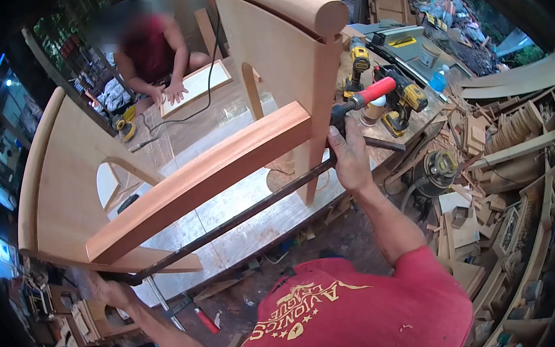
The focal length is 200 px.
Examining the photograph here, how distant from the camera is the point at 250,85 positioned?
0.490m

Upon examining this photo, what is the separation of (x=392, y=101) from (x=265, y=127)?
0.729 meters

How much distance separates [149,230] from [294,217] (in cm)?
44.4

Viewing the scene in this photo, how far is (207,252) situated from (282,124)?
53.0 cm

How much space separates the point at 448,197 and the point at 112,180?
7.607ft

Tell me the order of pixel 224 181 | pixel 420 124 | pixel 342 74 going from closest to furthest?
1. pixel 224 181
2. pixel 420 124
3. pixel 342 74

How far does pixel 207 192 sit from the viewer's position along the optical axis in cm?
24.1

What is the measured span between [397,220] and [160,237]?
742 millimetres

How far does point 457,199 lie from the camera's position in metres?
1.196

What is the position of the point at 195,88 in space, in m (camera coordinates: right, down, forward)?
(-0.435, -0.442, 0.919)

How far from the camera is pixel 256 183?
0.669 metres

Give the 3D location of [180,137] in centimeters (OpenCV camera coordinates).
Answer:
(-41.2, -15.2, 77.5)

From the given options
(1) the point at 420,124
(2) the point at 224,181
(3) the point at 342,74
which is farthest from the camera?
(3) the point at 342,74

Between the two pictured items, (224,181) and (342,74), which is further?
(342,74)

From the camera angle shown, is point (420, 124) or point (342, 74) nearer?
point (420, 124)

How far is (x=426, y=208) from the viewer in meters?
1.296

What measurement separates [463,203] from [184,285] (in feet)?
6.525

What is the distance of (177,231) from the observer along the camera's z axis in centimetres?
62.8

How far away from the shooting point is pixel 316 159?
35.7cm

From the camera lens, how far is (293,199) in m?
0.624

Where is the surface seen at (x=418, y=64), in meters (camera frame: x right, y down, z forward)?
(0.821, -0.642, 0.830)

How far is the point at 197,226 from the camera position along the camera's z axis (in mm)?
630
